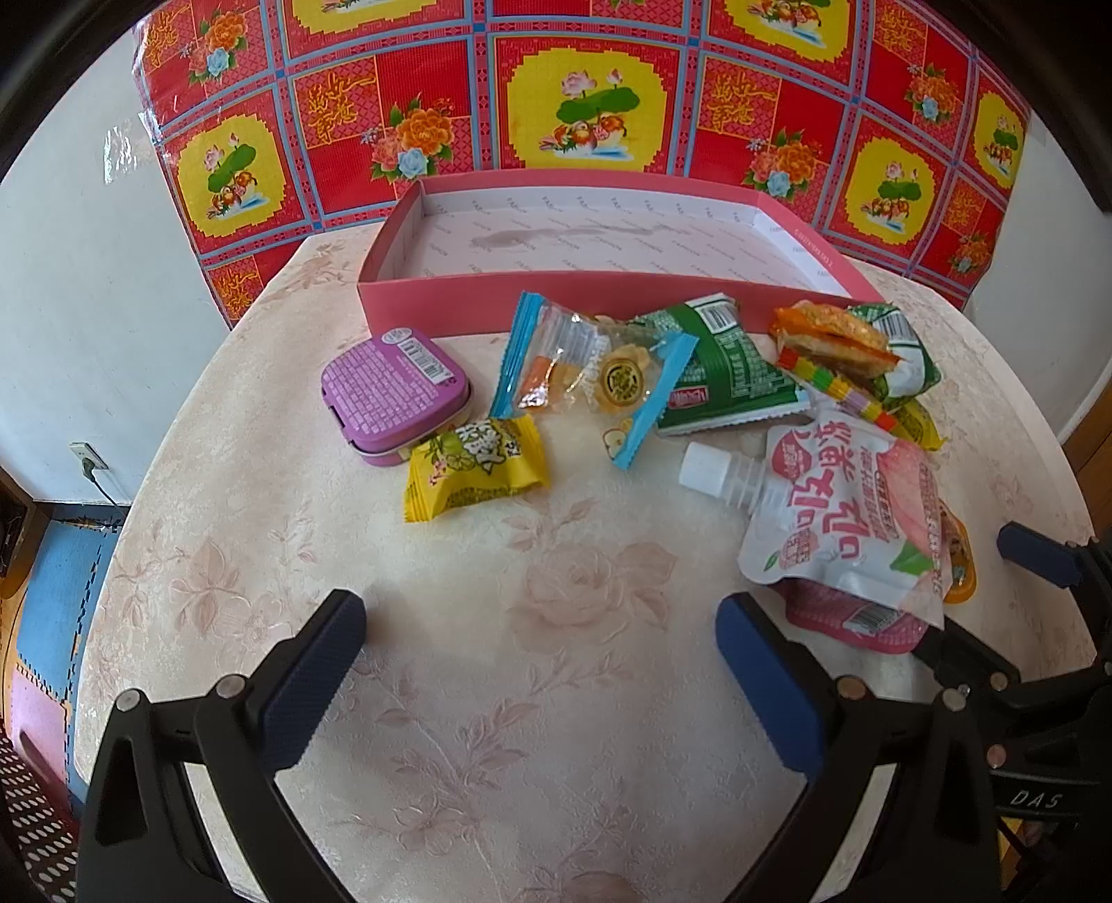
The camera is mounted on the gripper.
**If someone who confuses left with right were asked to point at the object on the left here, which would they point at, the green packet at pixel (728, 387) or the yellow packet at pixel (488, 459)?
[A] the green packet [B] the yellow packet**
A

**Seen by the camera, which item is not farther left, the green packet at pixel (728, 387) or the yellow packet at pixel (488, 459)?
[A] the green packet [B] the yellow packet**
A

